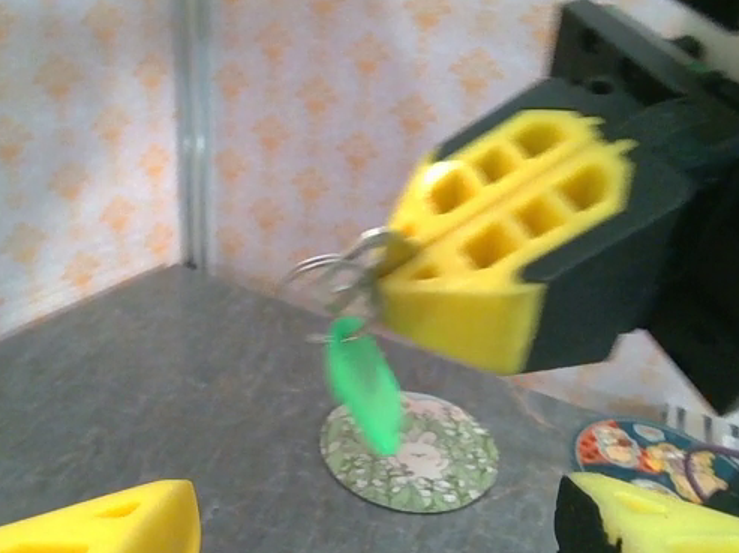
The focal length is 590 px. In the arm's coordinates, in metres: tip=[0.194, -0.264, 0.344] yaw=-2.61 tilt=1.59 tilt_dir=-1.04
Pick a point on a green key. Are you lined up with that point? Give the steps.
Green key: at (365, 385)
Where the gripper would land, going straight down: below the picture
Error right in the picture ≈ -0.001 m
Error up in the picture ≈ 0.054 m
Picture right, in the arm's axes = (cos(yaw), sin(yaw)) = (cos(-2.61), sin(-2.61)) = (-0.862, -0.507)
Picture up, in the arm's axes = (-sin(yaw), cos(yaw)) = (0.507, -0.862)
Move = error right × picture right + error up × picture up = -0.001 × (-0.862, -0.507) + 0.054 × (0.507, -0.862) = (0.028, -0.046) m
Target = tip + move = (0.194, -0.264) + (0.028, -0.046) = (0.222, -0.310) m
Length of the move = √(0.028² + (-0.046)²) = 0.054 m
Lined up (within 0.02 m)? 0.054 ≥ 0.02, so no
